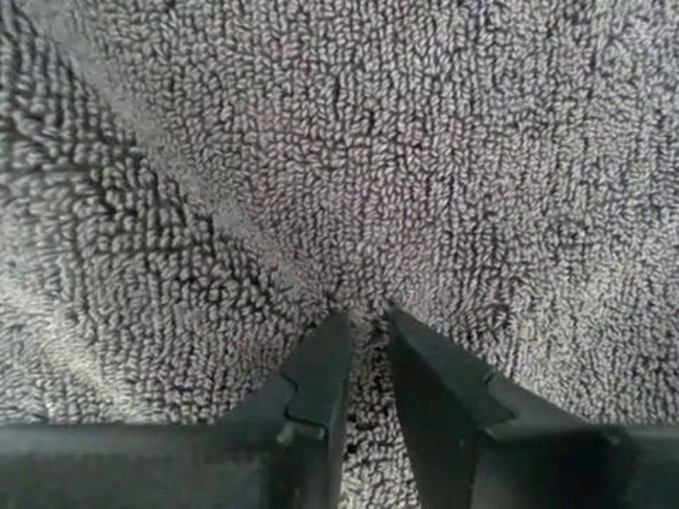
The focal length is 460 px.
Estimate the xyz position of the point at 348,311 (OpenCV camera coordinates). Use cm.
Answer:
(0.2, 1.3, 10.4)

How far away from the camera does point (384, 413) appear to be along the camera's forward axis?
0.109 m

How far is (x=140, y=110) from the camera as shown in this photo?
0.305 feet

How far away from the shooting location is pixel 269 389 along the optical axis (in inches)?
2.62

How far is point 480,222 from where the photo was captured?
4.18 inches

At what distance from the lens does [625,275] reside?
0.377 feet

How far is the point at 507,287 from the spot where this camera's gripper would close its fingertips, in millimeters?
34

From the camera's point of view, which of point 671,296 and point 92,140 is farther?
point 671,296

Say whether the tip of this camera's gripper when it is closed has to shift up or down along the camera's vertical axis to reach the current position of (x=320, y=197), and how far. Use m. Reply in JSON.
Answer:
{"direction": "up", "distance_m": 0.033}

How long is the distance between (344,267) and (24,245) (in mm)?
68

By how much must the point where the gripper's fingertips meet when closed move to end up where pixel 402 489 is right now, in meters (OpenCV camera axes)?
(0.007, 0.039, 0.004)

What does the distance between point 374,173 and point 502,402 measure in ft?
0.180

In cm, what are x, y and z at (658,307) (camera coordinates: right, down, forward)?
(8.2, 1.4, 11.8)

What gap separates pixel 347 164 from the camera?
0.327 feet

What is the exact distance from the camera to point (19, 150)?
9.4 centimetres

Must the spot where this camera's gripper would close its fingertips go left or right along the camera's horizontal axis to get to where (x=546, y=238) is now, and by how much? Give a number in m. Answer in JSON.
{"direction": "right", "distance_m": 0.041}

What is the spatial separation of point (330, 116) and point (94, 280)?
61 mm

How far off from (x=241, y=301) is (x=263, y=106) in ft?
0.138

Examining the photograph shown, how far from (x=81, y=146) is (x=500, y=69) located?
92 millimetres

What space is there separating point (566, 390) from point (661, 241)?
4.5cm

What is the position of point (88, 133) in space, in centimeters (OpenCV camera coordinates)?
(-5.2, -2.5, 9.3)

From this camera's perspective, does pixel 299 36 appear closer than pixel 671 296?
Yes

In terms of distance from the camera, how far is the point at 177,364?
0.102 m

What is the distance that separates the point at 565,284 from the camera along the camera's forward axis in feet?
0.369
